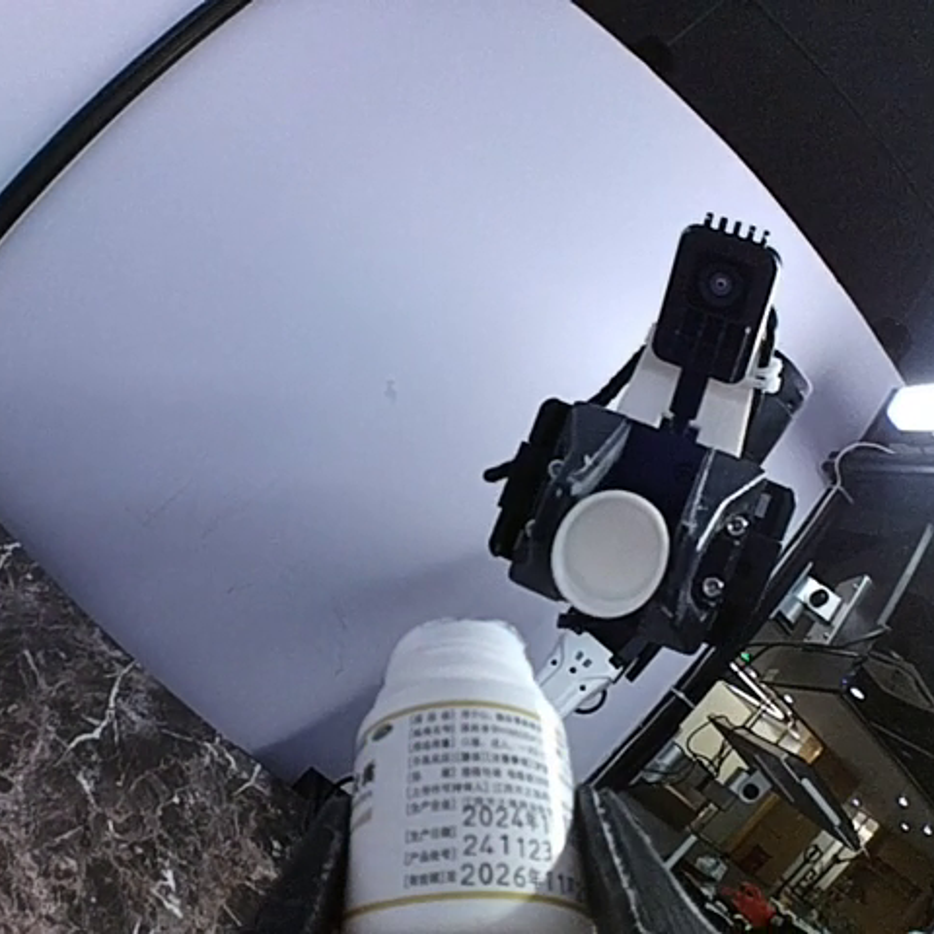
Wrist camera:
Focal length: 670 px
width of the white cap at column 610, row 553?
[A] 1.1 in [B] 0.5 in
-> A
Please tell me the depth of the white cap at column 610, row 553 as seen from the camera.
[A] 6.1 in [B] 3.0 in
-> A
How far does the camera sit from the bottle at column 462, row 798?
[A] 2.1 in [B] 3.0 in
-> B
